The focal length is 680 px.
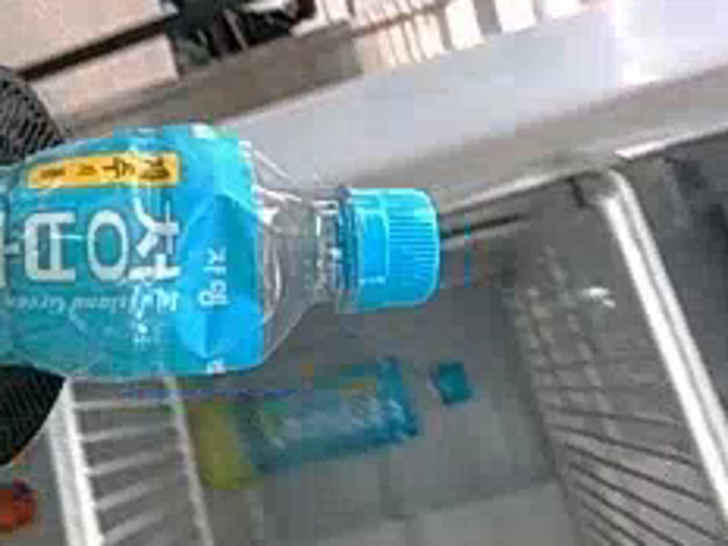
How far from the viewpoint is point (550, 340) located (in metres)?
0.540

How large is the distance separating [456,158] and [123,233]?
0.179m

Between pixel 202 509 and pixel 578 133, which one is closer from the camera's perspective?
pixel 578 133

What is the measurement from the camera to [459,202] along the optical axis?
0.354 meters

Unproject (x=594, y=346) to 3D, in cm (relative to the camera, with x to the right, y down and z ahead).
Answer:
(13.9, 4.5, 43.5)

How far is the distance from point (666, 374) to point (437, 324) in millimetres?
353

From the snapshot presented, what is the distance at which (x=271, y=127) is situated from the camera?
279mm

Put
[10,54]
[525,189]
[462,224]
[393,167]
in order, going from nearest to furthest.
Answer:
1. [393,167]
2. [525,189]
3. [462,224]
4. [10,54]

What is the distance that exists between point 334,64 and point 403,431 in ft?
1.627

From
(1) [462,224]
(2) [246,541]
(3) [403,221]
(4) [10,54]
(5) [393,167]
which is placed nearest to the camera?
(3) [403,221]

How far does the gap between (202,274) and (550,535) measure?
55.2cm

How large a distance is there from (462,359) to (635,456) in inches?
9.45

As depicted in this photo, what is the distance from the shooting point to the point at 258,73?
809 mm

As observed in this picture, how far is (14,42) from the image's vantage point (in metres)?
1.582

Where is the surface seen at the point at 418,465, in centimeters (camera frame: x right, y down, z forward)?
(4.9, 17.8, 64.2)

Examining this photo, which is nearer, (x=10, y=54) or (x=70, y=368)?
(x=70, y=368)

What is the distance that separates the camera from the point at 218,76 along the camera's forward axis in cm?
81.2

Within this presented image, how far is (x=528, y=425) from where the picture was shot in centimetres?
64.1

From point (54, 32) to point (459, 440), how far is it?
1.764 metres

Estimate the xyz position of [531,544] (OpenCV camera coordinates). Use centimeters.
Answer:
(14.3, 23.5, 61.2)

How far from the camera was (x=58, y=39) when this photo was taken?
73.66 inches

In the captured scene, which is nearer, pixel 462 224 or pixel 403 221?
pixel 403 221

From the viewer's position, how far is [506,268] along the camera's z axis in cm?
62.8
